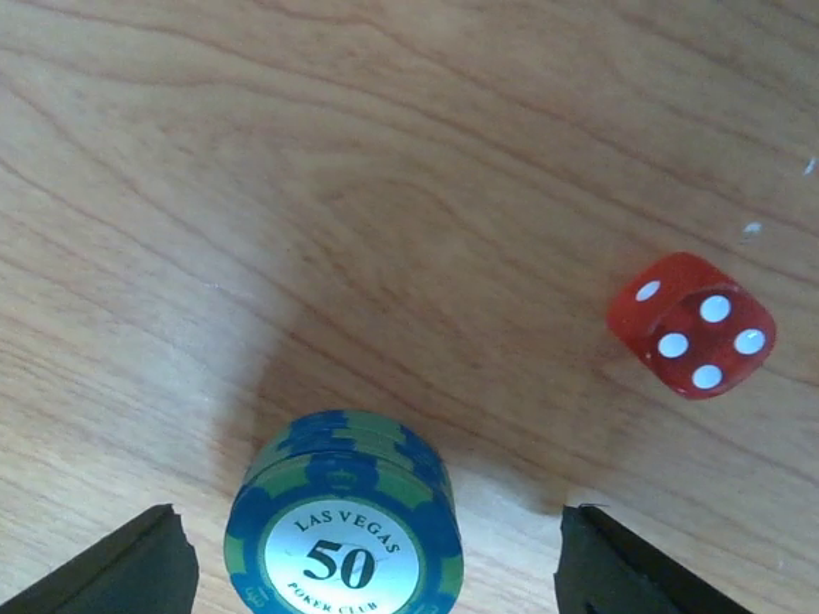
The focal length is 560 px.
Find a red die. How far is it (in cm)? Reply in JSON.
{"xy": [685, 317], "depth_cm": 7.4}
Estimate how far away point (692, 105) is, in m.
0.078
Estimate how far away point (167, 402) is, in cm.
10.4
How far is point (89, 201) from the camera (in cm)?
9.2
